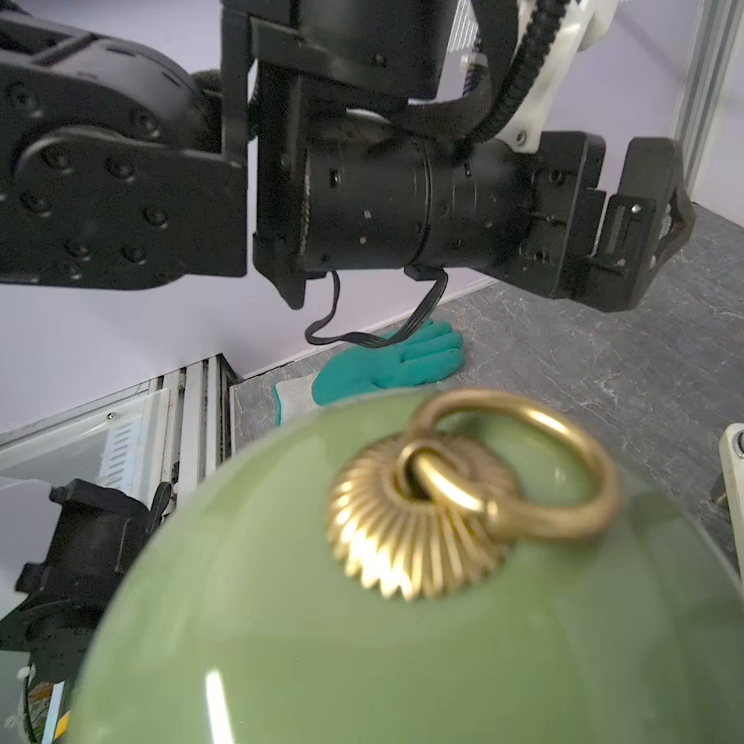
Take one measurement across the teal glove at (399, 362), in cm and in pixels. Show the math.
Actual size ≈ 18.1 cm
Opposite edges: (312, 393), (463, 340)
Apparent size = sqrt((463 - 312)^2 + (393 - 340)^2) = 160 px
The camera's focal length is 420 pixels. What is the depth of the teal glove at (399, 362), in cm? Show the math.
Depth = focal length * actual size / apparent size = 420 * 18.1 / 160 = 47.5 cm
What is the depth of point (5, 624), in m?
0.217
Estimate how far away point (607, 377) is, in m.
0.437
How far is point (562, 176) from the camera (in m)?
0.166
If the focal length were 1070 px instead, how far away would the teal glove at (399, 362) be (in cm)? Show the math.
Depth = focal length * actual size / apparent size = 1070 * 18.1 / 160 = 121.0 cm
